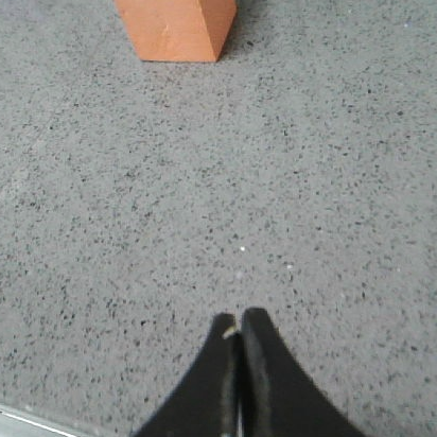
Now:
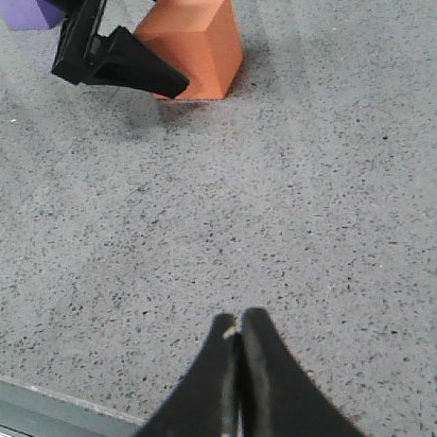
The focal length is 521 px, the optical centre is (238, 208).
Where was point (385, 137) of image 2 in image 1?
[400, 112]
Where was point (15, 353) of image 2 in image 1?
[5, 368]
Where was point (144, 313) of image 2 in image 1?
[142, 323]
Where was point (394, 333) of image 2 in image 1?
[414, 350]
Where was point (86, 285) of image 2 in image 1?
[77, 290]
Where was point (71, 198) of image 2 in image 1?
[54, 185]
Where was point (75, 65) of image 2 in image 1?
moved
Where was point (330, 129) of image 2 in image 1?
[338, 102]
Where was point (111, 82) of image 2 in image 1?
moved
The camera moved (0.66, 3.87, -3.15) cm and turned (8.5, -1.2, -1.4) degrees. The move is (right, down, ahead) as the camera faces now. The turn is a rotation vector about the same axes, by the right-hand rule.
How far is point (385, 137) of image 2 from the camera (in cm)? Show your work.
Match in image 1: (400, 112)
Lens distortion: small
With the camera's turn undone = (400, 112) rotated by (-8.5, 1.2, 1.4) degrees = (411, 194)
Disparity in y = 194 - 137 = 57 px
Pixels from centre = 194 - 208 = -14 px
Depth = (focal length × move down - pixels from centre × move ahead) / disparity = (521 × 3.87 - (-14) × (-3.15)) / 57 = (2016.27 - 44.1) / 57 = 1972.17 / 57 = 34.6 cm
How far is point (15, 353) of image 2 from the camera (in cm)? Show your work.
Match in image 1: (5, 368)
Lens distortion: small
With the camera's turn undone = (5, 368) rotated by (-8.5, 1.2, 1.4) degrees = (0, 449)
Disparity in y = 449 - 353 = 96 px
Pixels from centre = 449 - 208 = 241 px
Depth = (focal length × move down - pixels from centre × move ahead) / disparity = (521 × 3.87 - 241 × (-3.15)) / 96 = (2016.27 - (-759.15)) / 96 = 2775.42 / 96 = 28.9 cm
